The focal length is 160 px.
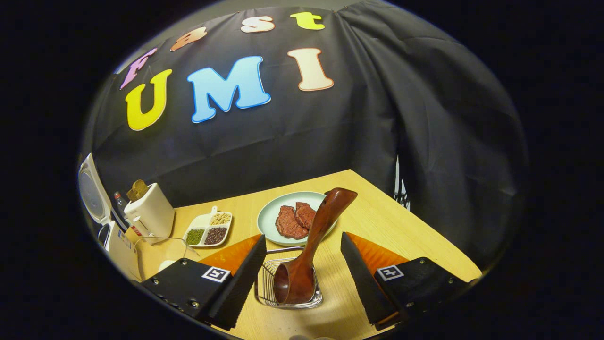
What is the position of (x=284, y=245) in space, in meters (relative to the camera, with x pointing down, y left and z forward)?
(0.169, 0.039, 0.281)

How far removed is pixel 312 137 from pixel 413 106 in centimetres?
49.1

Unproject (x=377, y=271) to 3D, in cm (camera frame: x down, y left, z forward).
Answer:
(6.6, -4.4, 6.4)

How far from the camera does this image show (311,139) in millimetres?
618

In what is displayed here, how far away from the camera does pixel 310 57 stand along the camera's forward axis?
19.64 inches

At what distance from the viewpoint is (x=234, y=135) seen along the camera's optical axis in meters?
0.549

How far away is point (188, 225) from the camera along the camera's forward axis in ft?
1.217

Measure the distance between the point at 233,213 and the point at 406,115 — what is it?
0.793 meters

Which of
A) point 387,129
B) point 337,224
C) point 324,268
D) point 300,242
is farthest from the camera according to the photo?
point 387,129

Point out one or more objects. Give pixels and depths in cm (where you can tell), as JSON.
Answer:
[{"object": "table", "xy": [377, 222], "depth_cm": 30.0}, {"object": "wooden spoon", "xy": [309, 250]}, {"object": "chopstick holder", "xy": [269, 284], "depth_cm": 18.4}]

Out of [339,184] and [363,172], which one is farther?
[363,172]

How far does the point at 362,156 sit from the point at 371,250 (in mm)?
638

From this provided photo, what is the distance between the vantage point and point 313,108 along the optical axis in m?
0.580

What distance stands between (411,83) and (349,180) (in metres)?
0.587

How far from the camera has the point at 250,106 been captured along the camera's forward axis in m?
0.527

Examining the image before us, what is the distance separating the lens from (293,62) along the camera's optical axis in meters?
0.494

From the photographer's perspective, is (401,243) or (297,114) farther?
(297,114)

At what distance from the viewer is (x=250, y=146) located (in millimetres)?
579
